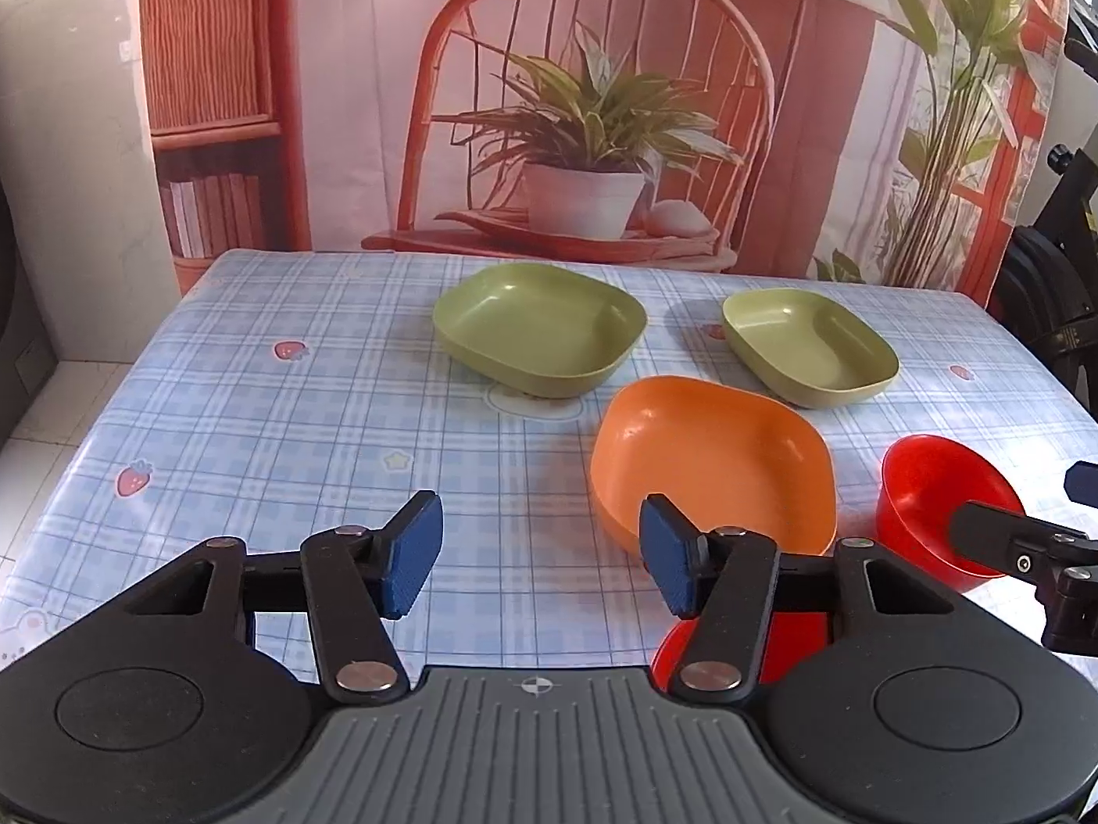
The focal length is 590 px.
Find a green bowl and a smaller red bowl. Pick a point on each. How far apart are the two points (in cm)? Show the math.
Green bowl: pixel (541, 328), depth ≈ 46.6 cm
Smaller red bowl: pixel (932, 477), depth ≈ 32.5 cm
Gap in the image plane ≈ 28.4 cm
Depth gap = 46.6 - 32.5 = 14.1 cm
Straight-line distance = √(gap in the image plane² + depth gap²) = √(28.4² + 14.1²) = 31.7 cm
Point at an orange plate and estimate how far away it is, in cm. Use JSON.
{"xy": [733, 456], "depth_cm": 36.3}
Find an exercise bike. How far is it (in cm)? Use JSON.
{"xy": [1032, 286], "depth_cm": 74.1}
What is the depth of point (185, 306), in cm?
47.1
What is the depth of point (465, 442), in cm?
36.5
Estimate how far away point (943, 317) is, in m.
0.58
